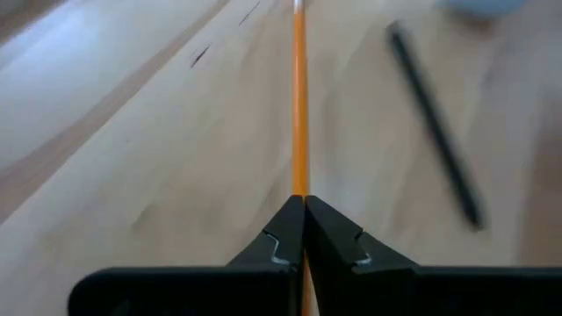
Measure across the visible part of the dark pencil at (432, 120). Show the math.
Actual size ~ 14.8 cm
Opposite edges: (391, 24), (479, 228)
Apparent size = sqrt((479 - 391)**2 + (228 - 24)**2) = 222 px
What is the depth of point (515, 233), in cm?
16.0
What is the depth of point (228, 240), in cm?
12.9
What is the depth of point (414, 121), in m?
0.18
